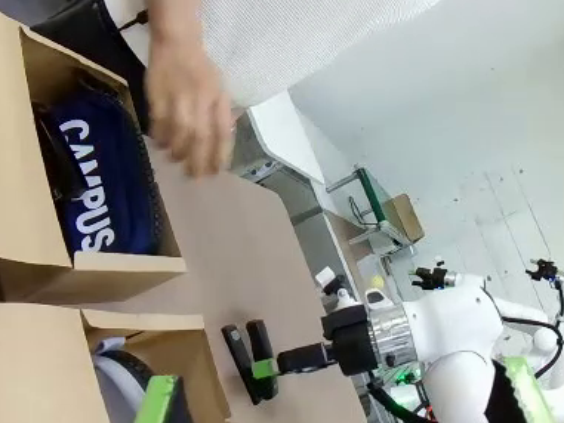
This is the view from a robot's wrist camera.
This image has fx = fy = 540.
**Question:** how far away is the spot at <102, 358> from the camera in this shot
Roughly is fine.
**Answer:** It's about 0.42 m away.

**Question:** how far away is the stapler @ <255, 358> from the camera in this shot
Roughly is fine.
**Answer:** It's about 0.74 m away.

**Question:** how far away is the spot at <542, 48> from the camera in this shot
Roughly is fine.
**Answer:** It's about 3.41 m away.

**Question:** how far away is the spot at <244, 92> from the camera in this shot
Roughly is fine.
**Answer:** It's about 0.86 m away.

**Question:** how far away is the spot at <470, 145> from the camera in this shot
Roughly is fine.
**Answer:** It's about 3.58 m away.

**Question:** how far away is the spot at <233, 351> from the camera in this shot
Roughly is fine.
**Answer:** It's about 0.72 m away.

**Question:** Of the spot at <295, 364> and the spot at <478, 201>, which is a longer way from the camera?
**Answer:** It's the spot at <478, 201>.

